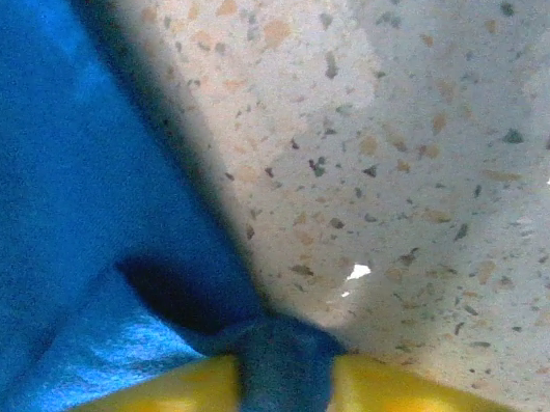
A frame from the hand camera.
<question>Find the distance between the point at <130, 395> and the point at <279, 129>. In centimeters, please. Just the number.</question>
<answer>5.4</answer>
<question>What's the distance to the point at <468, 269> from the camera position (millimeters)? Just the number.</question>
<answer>72</answer>
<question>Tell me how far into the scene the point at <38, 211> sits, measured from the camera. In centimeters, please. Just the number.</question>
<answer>8.6</answer>
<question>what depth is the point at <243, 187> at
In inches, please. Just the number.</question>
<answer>3.1</answer>
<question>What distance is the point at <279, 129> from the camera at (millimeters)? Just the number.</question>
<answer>71</answer>
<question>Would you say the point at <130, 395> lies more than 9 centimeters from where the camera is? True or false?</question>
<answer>false</answer>
